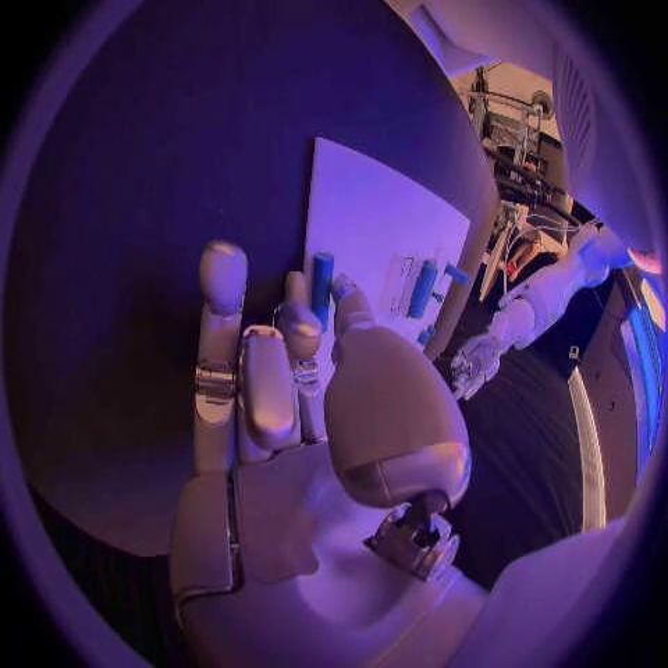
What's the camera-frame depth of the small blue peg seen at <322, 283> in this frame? Approx. 13.0 centimetres
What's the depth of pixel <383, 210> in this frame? Approx. 15.2 centimetres
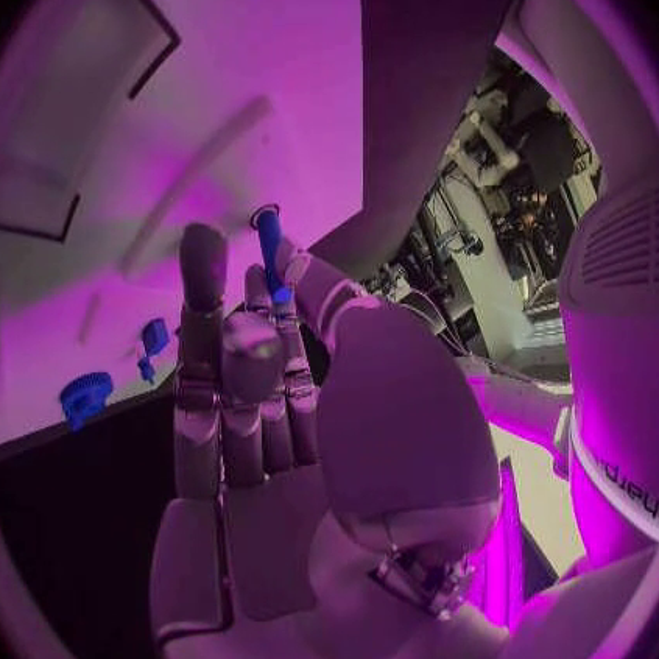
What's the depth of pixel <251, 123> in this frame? Approx. 7.5 centimetres
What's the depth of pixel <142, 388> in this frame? Approx. 24.1 centimetres
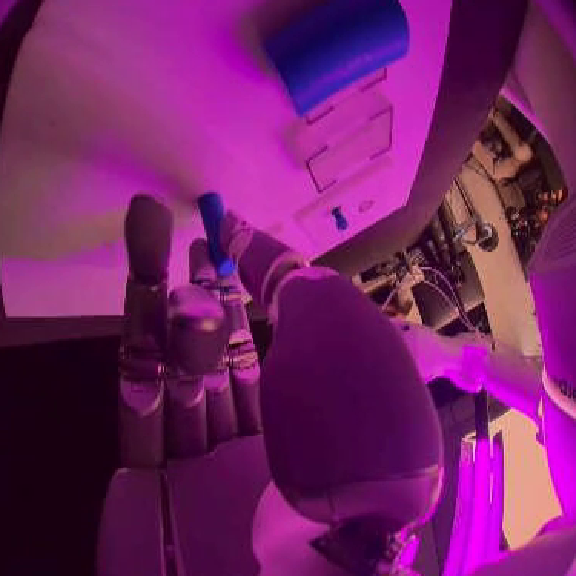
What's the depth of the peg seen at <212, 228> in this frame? Approx. 12.0 centimetres
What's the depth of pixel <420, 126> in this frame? Approx. 15.9 centimetres
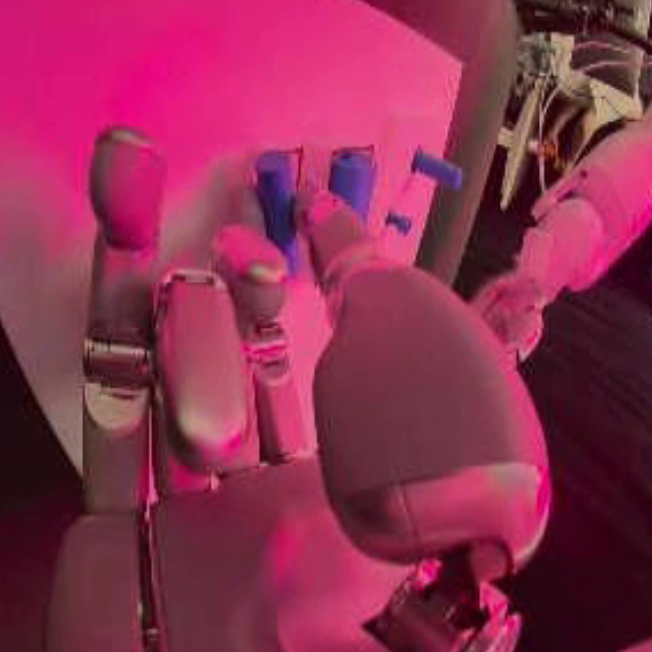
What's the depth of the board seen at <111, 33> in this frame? Approx. 6.2 centimetres
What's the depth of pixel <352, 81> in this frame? Approx. 15.5 centimetres
